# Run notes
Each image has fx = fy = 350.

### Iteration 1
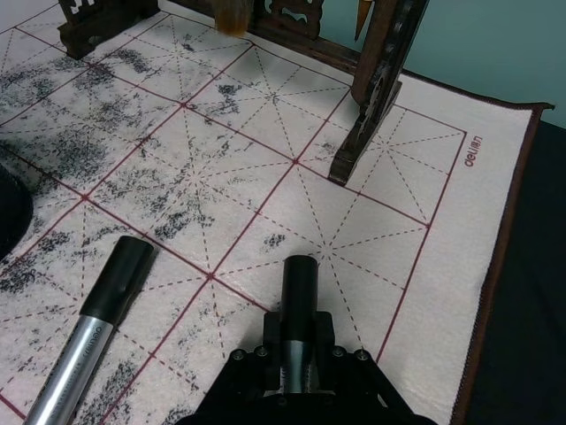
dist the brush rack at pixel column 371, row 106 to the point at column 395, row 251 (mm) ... 89

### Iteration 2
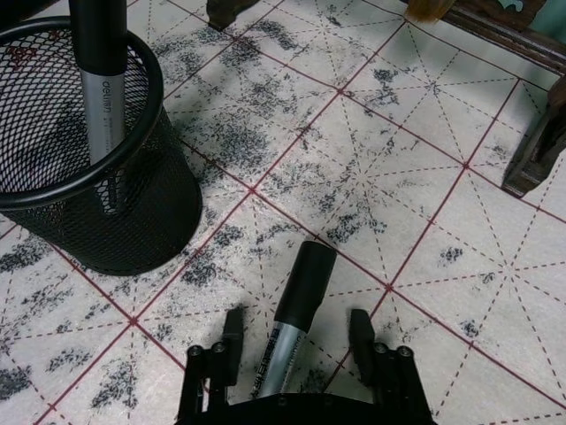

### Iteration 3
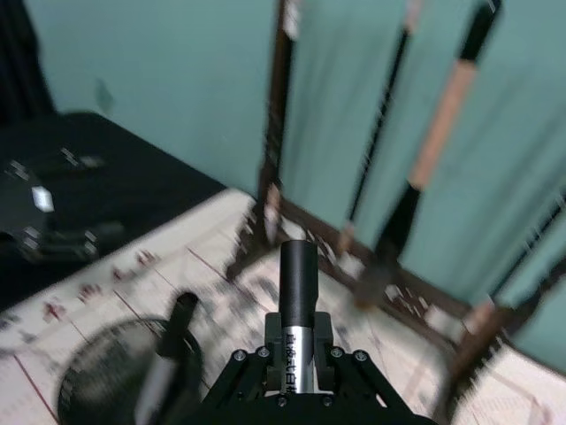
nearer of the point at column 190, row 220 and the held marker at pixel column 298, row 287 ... held marker at pixel column 298, row 287
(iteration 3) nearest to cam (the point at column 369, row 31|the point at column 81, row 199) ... point at column 369, row 31

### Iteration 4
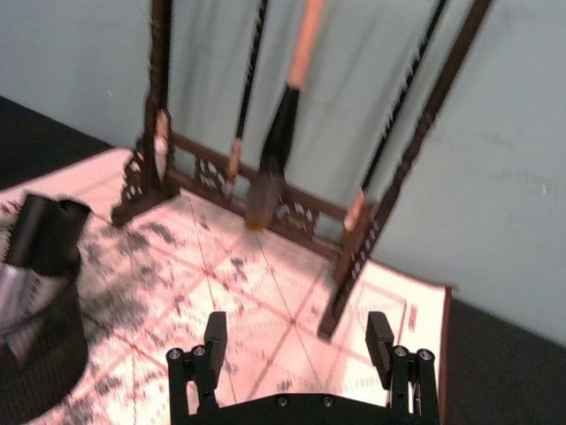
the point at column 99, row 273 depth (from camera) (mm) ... 332
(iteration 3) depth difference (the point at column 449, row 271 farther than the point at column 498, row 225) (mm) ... 52
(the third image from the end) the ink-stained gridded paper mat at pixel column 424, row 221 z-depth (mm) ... 207
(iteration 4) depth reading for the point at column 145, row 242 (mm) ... 379
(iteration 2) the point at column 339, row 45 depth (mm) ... 266
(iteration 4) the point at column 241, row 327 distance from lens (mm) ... 321
